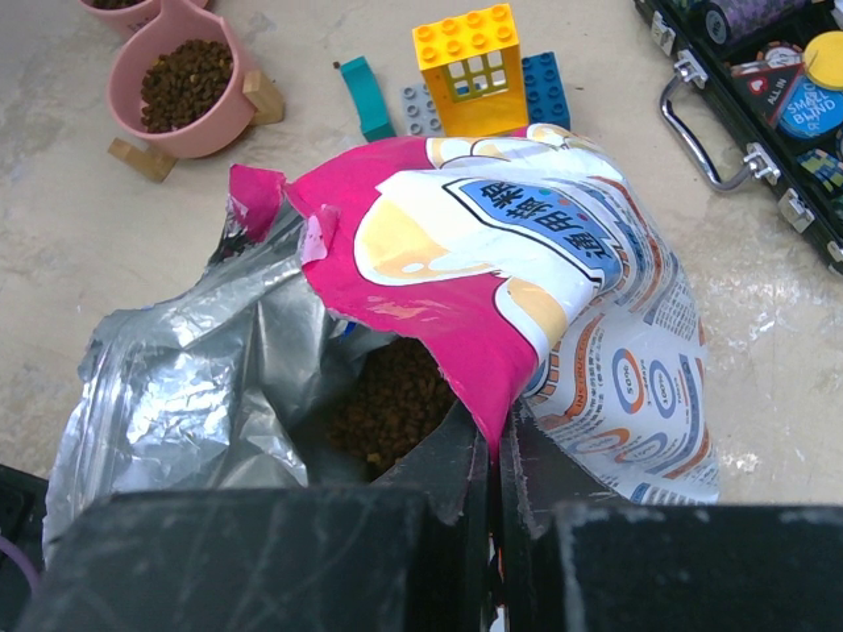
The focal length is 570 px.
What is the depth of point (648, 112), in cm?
47.2
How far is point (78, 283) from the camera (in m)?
0.514
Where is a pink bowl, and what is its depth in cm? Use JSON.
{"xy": [161, 33], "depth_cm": 50.9}
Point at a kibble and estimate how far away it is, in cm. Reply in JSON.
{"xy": [187, 78], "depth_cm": 49.7}
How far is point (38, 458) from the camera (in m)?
0.478
